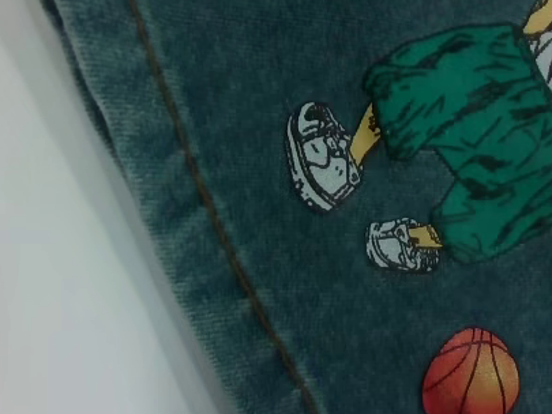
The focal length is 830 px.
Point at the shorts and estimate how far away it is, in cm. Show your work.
Location: (464, 93)
Edge pixels: (425, 39), (540, 232)
Span in pixels = √((540 - 425)² + (232 - 39)²) = 225 px
True span ≈ 5.9 cm
Distance = focal length · true span / span in pixels = 830 · 5.9 / 225 = 21.8 cm
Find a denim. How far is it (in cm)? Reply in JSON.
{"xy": [206, 11], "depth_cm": 18.5}
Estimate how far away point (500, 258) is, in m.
0.214
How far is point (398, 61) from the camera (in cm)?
20.6
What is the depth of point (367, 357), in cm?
19.4
